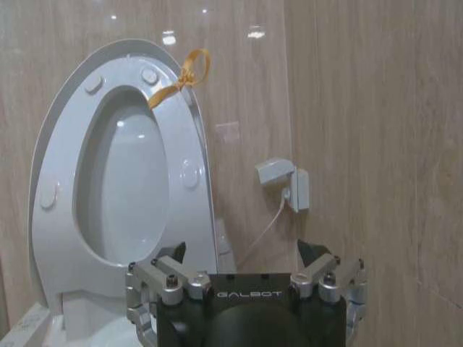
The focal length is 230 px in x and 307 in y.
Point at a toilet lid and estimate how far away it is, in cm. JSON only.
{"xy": [121, 187], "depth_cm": 54.9}
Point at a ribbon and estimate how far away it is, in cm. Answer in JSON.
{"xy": [187, 79], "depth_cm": 53.7}
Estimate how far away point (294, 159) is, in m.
0.809
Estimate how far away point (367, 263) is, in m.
0.459
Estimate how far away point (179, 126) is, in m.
0.507
